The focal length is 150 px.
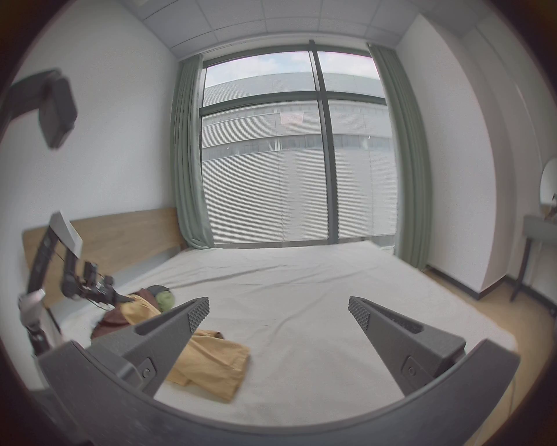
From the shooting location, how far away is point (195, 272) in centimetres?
96.3

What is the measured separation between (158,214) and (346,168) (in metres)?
1.859

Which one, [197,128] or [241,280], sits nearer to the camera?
[241,280]

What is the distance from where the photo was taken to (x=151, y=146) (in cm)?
109.3

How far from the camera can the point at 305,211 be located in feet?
5.064

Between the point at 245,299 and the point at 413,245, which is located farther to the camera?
the point at 413,245

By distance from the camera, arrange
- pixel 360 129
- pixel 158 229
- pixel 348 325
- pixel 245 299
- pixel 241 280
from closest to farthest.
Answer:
pixel 348 325 → pixel 245 299 → pixel 241 280 → pixel 158 229 → pixel 360 129

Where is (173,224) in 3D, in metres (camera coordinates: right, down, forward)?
(-1.087, 0.006, 1.356)

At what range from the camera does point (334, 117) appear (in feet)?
4.302

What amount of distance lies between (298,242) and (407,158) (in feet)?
4.727

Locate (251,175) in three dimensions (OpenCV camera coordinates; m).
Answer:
(-0.289, -0.500, 1.509)

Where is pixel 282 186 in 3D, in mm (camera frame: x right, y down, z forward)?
(42, -383, 1515)

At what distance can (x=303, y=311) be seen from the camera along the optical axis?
565 millimetres

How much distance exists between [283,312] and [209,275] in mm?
590

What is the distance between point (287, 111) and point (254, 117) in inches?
14.33

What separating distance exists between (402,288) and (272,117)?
1.827m

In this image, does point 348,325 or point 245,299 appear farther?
point 245,299

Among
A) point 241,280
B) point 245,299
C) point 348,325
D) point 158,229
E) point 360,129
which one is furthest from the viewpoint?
point 360,129

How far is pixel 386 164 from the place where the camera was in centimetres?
129.8

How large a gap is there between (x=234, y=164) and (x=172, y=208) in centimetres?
79.9

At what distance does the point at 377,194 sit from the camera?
1352 millimetres

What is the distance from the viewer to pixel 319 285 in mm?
747

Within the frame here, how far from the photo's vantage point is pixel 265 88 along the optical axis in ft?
4.470
